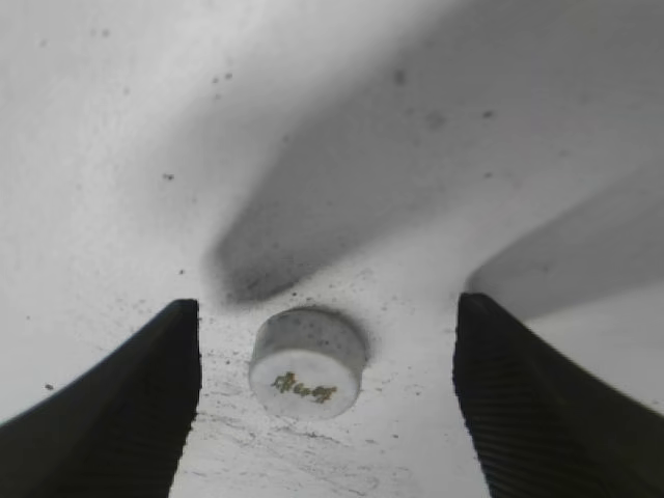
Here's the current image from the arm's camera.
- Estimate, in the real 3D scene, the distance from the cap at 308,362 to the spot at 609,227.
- about 7.2 cm
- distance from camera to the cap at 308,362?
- about 12.3 cm
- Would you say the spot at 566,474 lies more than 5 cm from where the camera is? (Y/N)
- Y
